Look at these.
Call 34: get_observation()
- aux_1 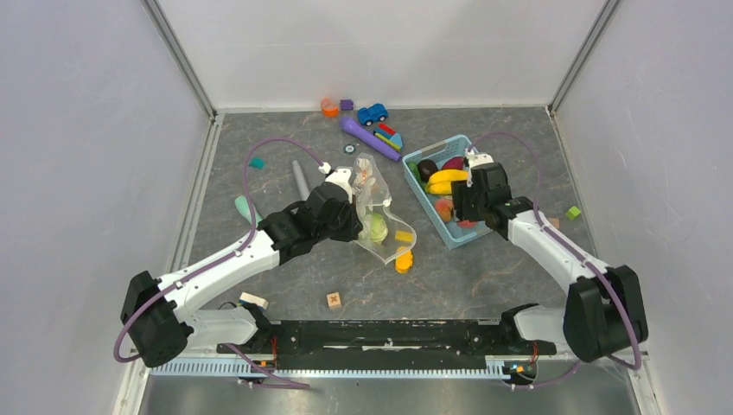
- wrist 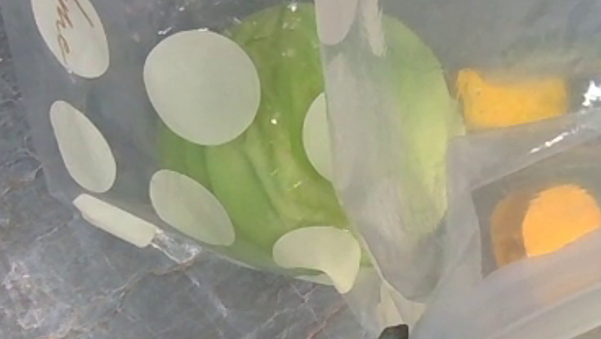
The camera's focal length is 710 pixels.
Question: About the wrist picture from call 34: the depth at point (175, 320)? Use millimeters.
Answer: Point (175, 320) sits about 280 mm away.

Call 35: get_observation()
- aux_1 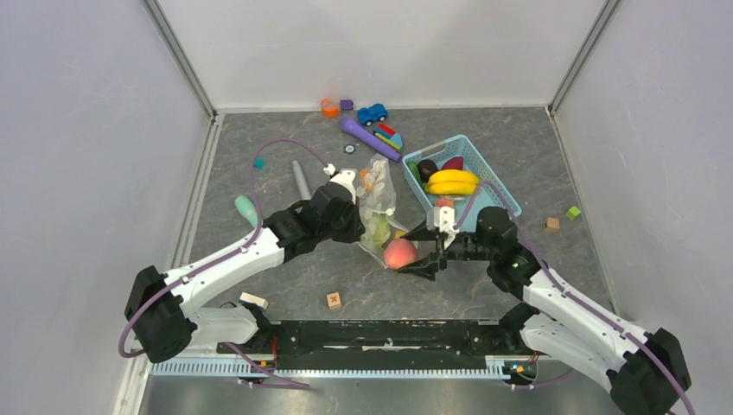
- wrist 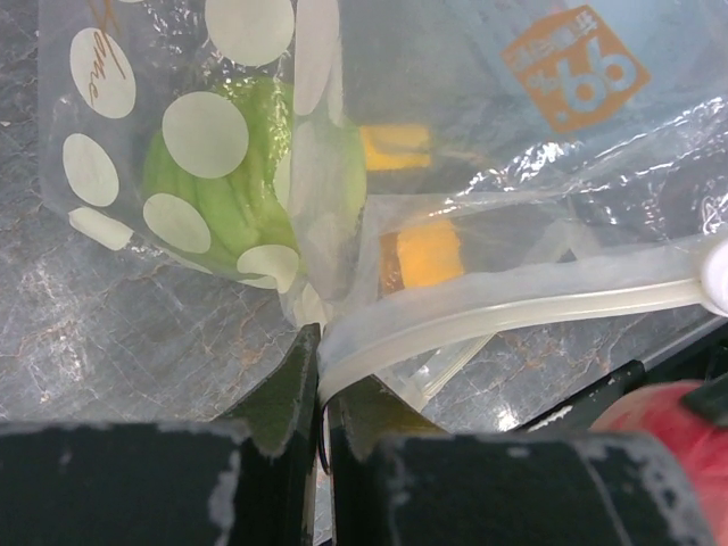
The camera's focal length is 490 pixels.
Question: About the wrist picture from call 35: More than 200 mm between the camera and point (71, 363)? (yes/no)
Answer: yes

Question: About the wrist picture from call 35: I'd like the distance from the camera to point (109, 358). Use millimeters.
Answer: About 249 mm.

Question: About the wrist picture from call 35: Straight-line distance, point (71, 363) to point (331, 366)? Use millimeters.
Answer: approx 198 mm

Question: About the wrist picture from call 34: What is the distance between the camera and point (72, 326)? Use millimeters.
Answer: It's 274 mm away.

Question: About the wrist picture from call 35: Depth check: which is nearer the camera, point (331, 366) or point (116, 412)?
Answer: The closer one is point (331, 366).

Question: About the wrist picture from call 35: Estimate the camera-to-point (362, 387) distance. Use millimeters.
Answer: Point (362, 387) sits about 97 mm away.

